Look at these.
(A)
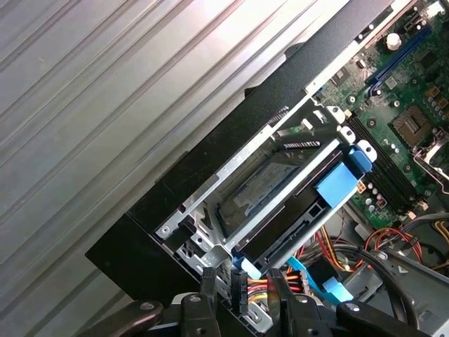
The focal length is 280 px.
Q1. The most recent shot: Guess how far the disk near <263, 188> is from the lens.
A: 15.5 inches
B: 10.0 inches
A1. B: 10.0 inches

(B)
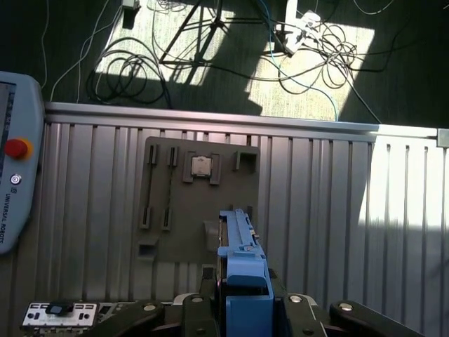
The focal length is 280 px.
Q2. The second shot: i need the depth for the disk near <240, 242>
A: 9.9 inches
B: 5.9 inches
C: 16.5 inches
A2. B: 5.9 inches

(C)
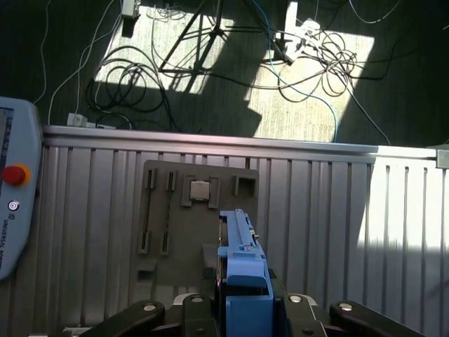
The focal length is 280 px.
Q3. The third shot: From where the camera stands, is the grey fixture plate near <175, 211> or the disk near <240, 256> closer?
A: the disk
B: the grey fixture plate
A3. A: the disk

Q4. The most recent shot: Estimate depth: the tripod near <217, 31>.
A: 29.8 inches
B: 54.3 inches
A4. B: 54.3 inches

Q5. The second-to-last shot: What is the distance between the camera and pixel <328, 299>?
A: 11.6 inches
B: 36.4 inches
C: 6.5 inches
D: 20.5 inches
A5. D: 20.5 inches

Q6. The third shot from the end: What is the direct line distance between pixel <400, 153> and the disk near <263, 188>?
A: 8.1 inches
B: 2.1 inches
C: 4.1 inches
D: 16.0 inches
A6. A: 8.1 inches

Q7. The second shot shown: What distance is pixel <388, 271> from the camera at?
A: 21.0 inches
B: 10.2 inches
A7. A: 21.0 inches

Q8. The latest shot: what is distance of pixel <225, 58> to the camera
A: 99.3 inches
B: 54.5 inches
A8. B: 54.5 inches

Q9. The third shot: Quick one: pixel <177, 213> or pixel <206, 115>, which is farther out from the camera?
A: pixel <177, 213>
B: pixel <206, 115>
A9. B: pixel <206, 115>

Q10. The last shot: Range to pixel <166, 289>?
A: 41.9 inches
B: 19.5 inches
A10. B: 19.5 inches

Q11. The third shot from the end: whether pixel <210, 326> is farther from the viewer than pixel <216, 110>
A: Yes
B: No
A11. B: No

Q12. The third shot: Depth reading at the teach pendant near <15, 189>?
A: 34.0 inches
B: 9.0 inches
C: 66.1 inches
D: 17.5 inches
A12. D: 17.5 inches

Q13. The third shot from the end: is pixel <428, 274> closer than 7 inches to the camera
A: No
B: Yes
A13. A: No

